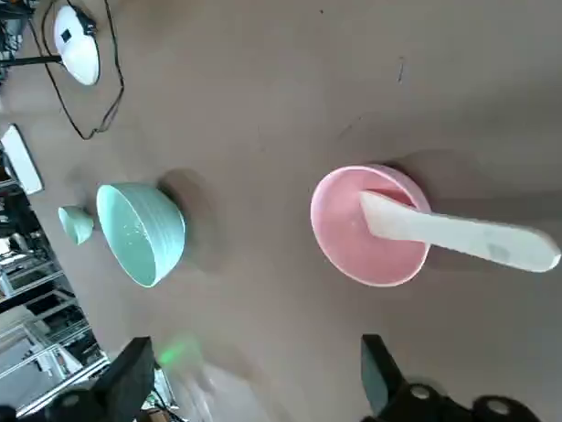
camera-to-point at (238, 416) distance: 838 mm.
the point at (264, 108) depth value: 431 mm.
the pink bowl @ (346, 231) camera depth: 378 mm.
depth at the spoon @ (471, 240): 236 mm.
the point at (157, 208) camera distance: 592 mm.
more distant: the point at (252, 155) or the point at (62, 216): The point at (62, 216).
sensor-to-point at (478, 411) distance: 91 mm.
